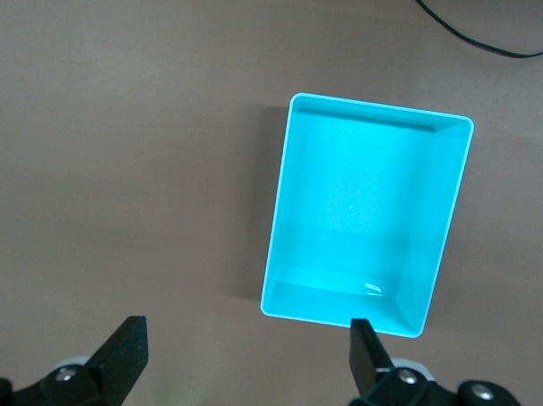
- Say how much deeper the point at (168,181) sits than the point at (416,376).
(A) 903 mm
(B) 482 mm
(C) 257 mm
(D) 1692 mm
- (B) 482 mm
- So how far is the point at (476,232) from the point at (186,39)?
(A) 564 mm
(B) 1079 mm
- (A) 564 mm
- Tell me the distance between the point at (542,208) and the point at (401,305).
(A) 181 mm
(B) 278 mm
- (B) 278 mm
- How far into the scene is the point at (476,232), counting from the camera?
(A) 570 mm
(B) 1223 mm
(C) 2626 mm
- (A) 570 mm
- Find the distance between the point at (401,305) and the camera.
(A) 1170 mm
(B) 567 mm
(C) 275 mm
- (B) 567 mm
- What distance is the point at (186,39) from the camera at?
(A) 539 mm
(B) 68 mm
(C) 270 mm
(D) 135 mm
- (A) 539 mm
